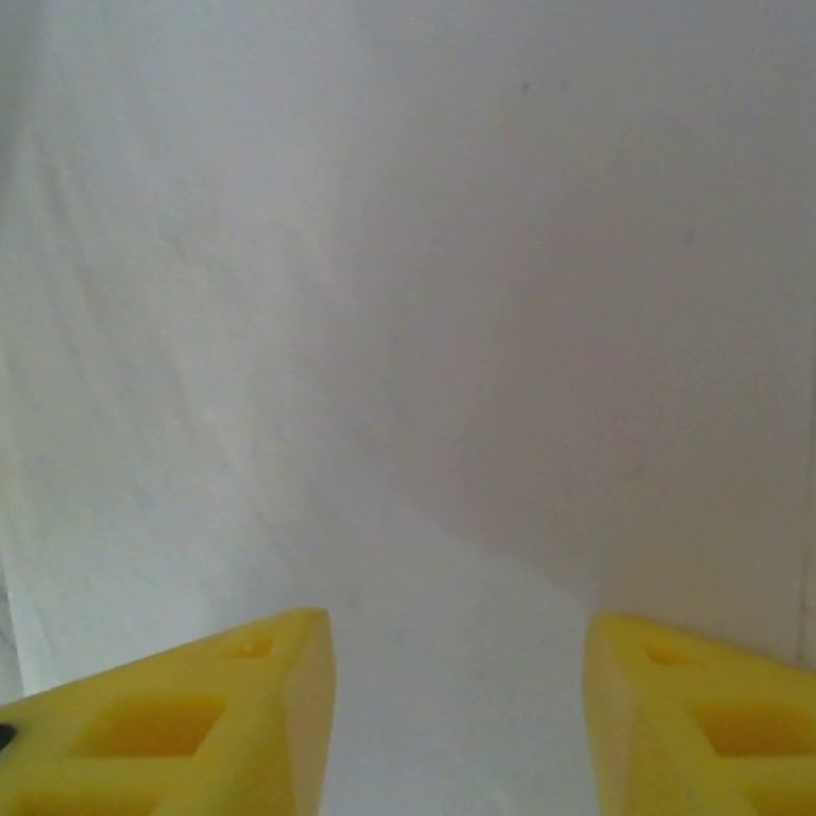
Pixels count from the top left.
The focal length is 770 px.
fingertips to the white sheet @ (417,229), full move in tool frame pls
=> left: 6 mm, up: 44 mm, forward: 28 mm
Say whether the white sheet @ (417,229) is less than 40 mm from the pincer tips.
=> no
